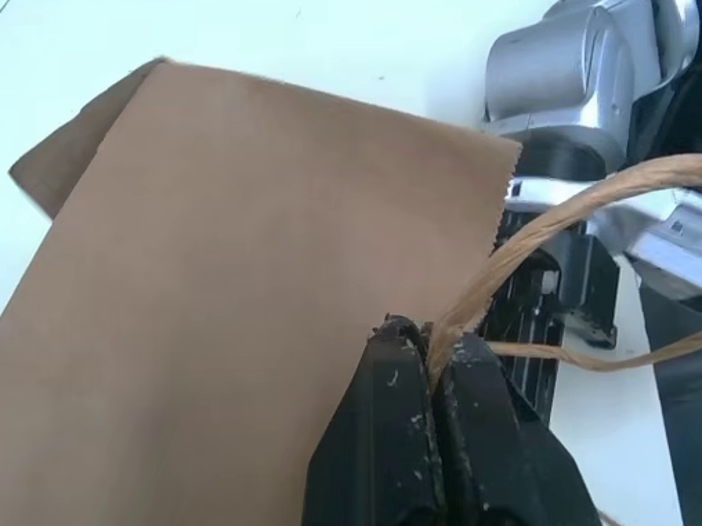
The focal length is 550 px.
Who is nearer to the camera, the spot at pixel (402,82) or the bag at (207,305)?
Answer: The bag at (207,305)
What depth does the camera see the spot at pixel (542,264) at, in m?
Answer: 0.189 metres
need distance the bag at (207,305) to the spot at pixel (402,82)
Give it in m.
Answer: 0.251 metres
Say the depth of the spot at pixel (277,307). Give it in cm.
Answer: 12.5 centimetres
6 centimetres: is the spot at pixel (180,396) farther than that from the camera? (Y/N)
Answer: Y
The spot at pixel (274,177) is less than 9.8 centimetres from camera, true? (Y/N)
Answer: N
